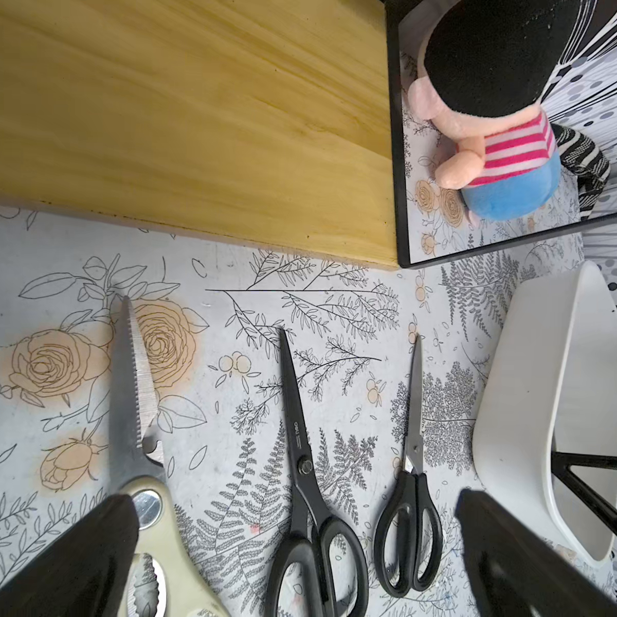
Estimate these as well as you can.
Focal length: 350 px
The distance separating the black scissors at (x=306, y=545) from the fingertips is 12.3 centimeters.
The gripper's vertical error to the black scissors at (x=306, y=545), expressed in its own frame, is 11.0 centimeters down.
